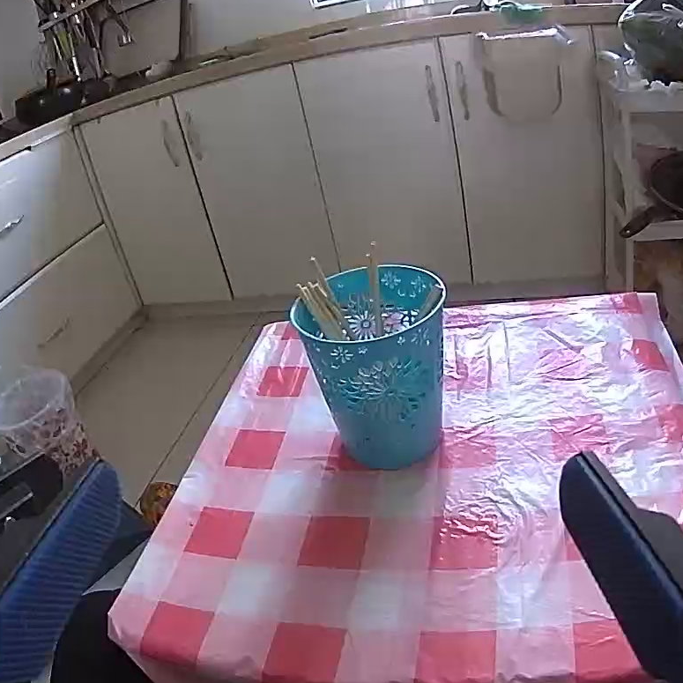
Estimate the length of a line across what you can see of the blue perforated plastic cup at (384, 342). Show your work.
Actual span ≈ 18.9 cm
Edges: (353, 269), (431, 451)
Apparent span = √((431 − 353)² + (451 − 269)²) = 198 px
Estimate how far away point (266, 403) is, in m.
0.620
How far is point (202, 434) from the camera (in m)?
1.276
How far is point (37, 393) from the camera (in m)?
1.126
